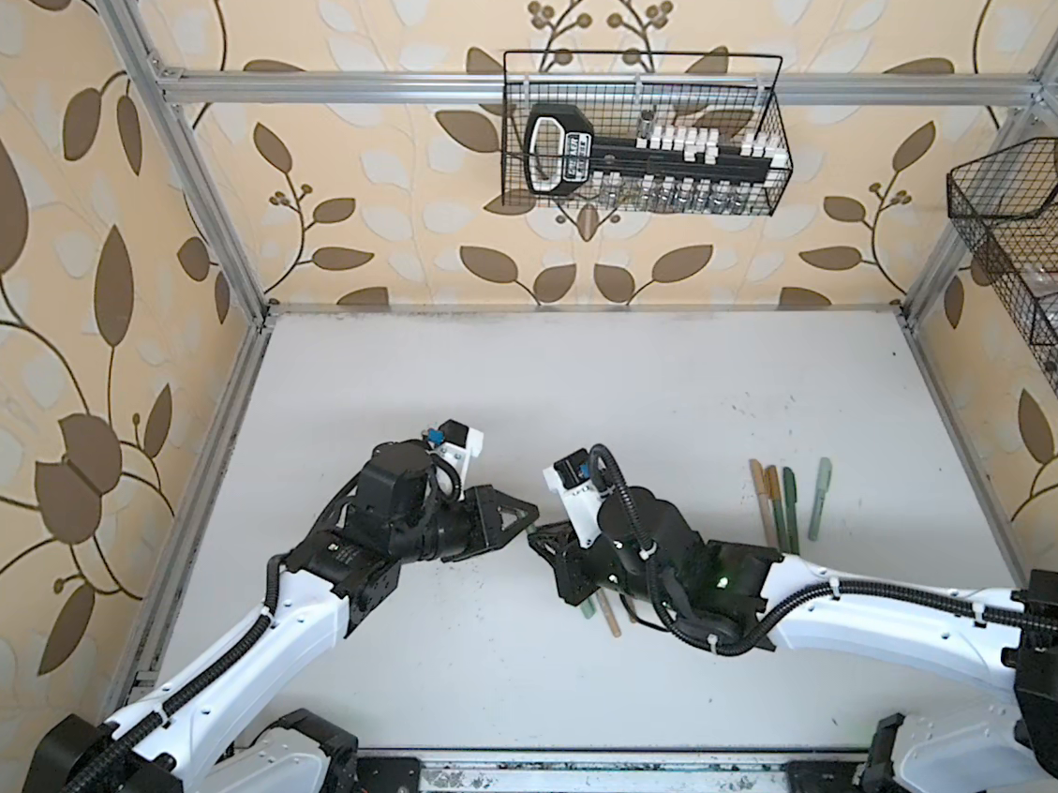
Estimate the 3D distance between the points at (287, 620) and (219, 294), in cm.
81.2
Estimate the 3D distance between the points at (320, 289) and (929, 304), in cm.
109.3
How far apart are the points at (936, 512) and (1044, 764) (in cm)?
57.5
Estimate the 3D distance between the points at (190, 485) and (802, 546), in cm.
91.7
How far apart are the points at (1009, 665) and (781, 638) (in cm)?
16.2
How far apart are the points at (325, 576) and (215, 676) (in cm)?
12.0
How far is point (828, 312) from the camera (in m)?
1.26
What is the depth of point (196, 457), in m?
1.11
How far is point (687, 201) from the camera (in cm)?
90.8
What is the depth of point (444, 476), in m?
0.72
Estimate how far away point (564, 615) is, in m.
0.89
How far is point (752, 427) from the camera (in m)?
1.08
